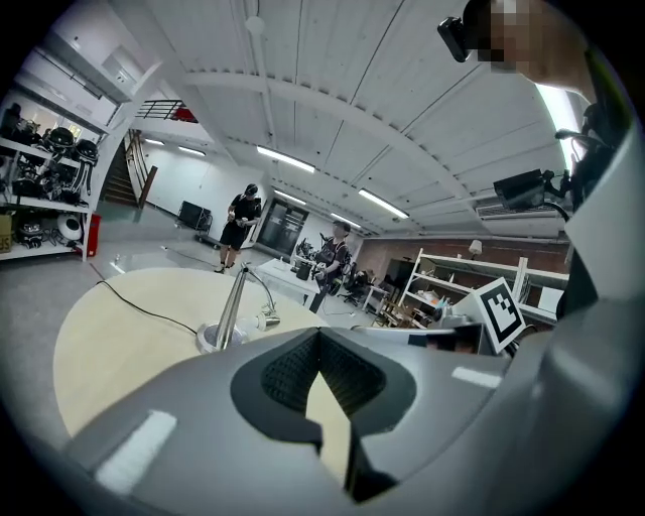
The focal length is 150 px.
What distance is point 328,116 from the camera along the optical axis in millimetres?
1757

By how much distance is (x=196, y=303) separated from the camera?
47.2cm

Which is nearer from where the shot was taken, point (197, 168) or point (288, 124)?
point (288, 124)

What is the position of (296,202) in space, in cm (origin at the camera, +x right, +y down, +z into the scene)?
(-75.2, -183.0, 514.9)

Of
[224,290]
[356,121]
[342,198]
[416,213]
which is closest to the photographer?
[224,290]

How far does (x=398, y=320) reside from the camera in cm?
286.2

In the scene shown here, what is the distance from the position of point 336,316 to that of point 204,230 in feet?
14.963

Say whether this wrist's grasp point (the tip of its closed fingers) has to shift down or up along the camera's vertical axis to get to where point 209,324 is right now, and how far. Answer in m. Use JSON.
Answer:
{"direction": "down", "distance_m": 0.161}

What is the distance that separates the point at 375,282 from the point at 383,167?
350.9 centimetres

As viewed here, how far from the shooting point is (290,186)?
201.37 inches

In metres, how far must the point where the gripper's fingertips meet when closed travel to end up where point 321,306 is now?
3.356

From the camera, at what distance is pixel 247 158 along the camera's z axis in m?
3.963

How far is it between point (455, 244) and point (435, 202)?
46.44 inches

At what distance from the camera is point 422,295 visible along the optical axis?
9.143 feet

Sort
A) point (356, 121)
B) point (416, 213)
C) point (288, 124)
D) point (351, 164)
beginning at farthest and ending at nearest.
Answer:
point (416, 213), point (351, 164), point (288, 124), point (356, 121)

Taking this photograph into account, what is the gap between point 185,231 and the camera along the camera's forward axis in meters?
3.267

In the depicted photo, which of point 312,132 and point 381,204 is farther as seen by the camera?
point 381,204

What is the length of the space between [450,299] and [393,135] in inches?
119.47

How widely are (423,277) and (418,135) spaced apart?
2.570 metres

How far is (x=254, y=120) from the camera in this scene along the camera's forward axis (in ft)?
7.352

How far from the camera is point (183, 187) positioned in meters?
3.656

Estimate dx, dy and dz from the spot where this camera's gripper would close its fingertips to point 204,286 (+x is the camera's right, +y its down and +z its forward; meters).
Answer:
(-0.549, 0.102, 0.505)

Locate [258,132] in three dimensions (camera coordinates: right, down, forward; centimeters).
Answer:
(-128.0, -261.3, 262.4)

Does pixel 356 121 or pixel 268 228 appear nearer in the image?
pixel 356 121

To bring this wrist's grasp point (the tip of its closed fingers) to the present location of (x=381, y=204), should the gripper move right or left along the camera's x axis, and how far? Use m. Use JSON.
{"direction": "right", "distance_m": 1.347}

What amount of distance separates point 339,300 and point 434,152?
4012 mm

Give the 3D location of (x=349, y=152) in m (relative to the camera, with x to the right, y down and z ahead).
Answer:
(0.562, -1.844, 2.433)
